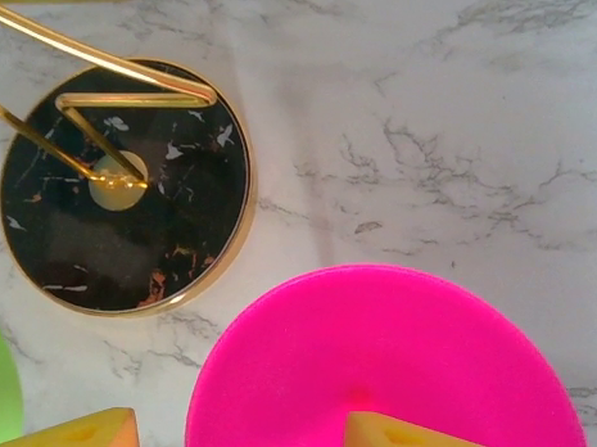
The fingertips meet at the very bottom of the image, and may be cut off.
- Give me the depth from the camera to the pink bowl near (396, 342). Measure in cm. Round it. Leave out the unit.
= 11
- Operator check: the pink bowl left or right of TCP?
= right
